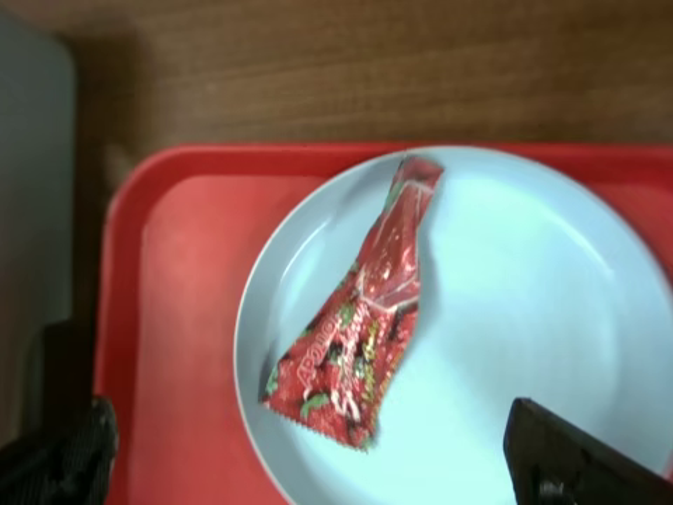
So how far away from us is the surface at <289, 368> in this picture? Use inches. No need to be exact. 8 inches
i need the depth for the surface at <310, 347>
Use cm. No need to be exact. 22 centimeters
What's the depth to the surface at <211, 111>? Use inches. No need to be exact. 10 inches
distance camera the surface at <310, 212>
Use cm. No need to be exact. 21 centimeters
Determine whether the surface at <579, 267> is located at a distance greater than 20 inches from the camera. no
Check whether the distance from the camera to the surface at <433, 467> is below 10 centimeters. no
